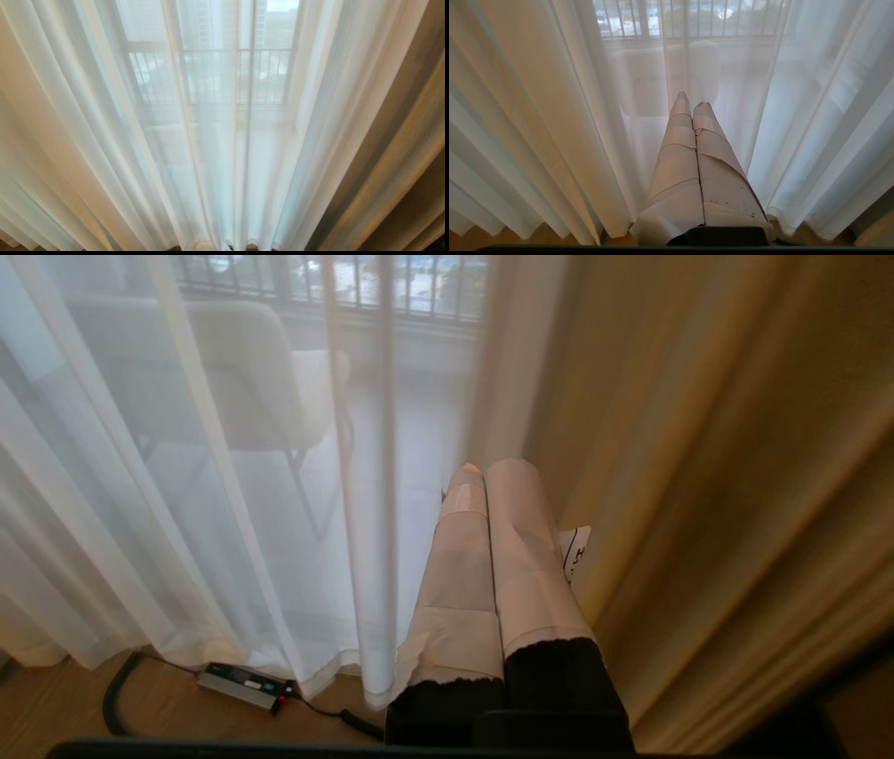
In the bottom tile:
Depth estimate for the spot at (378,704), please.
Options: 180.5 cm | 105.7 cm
105.7 cm
